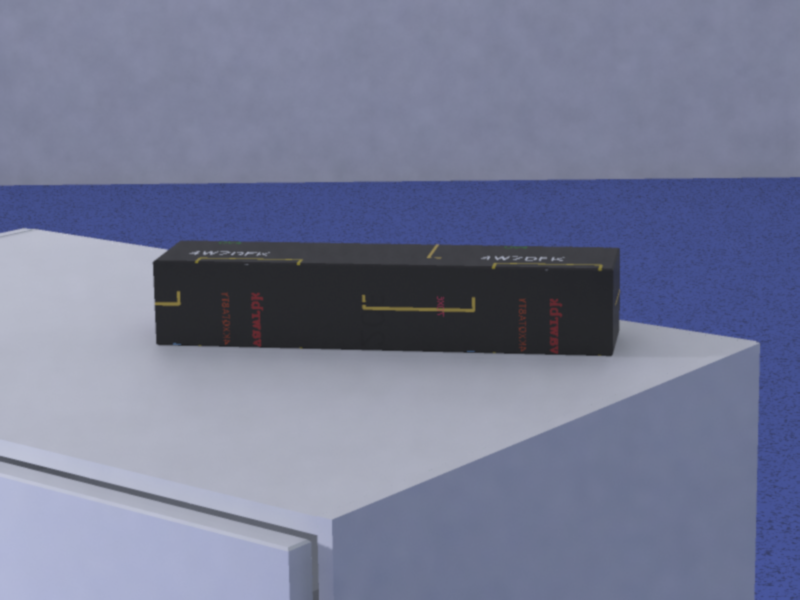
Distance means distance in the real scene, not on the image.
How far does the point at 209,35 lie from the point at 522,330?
3.775 meters

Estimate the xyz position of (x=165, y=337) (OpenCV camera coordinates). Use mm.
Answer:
(-105, 17, 972)

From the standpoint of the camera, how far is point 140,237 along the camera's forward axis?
13.578 feet

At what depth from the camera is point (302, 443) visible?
2.694 feet

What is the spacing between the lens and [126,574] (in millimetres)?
785

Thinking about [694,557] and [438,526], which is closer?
[438,526]

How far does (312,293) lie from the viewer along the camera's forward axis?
37.64 inches

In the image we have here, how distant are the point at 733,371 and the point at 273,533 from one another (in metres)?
0.277

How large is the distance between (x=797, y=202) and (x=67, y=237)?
10.879ft

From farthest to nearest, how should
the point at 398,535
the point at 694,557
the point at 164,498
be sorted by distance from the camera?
1. the point at 164,498
2. the point at 694,557
3. the point at 398,535

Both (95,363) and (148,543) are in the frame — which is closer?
(148,543)

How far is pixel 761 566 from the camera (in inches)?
91.27

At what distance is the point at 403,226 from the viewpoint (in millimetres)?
4202

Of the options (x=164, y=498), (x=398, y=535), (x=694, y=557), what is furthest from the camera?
(x=164, y=498)

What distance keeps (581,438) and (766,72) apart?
152.57 inches

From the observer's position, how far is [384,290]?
95.0cm

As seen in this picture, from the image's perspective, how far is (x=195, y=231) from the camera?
13.739 ft

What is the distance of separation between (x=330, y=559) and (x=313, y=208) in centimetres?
368.2

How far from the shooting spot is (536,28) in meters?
4.618

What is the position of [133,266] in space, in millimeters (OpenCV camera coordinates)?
(-141, -18, 1142)

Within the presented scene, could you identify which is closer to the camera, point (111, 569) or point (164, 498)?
point (111, 569)

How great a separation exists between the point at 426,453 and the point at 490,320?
0.151 meters

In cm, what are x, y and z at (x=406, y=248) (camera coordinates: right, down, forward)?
(0.3, -2.3, 98.1)
